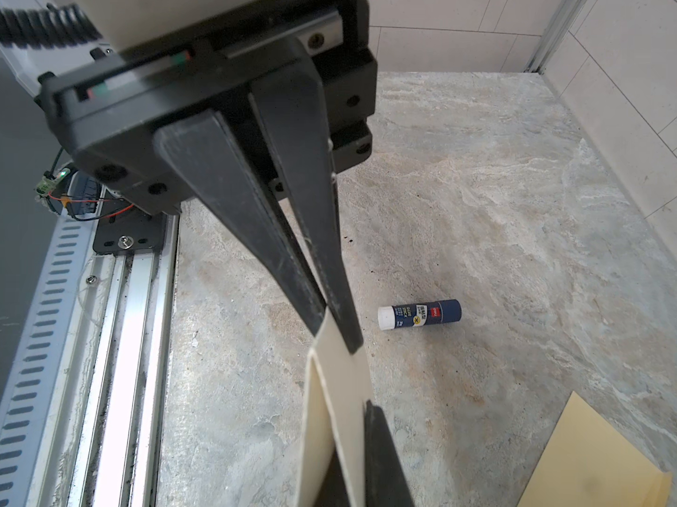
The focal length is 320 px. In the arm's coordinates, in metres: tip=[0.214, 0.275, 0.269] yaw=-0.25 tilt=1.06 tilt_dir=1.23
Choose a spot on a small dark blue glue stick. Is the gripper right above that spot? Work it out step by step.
Small dark blue glue stick: pixel (444, 310)
Spot straight below the gripper: (317, 458)
Gap right in the image ≈ 0.136 m
Gap up in the image ≈ 0.136 m
Image right, in the arm's axes = (cos(yaw), sin(yaw)) = (cos(-0.25), sin(-0.25)) = (0.969, -0.247)
Image up, in the arm's axes = (-sin(yaw), cos(yaw)) = (0.247, 0.969)
Move = gap right · image right + gap up · image up = 0.136 · (0.969, -0.247) + 0.136 · (0.247, 0.969) = (0.165, 0.098) m
New position = tip + move = (0.214, 0.275) + (0.165, 0.098) = (0.379, 0.373) m
Length of the move = √(0.165² + 0.098²) = 0.192 m
Lined up (within 0.02 m)? 0.192 ≥ 0.02, so no
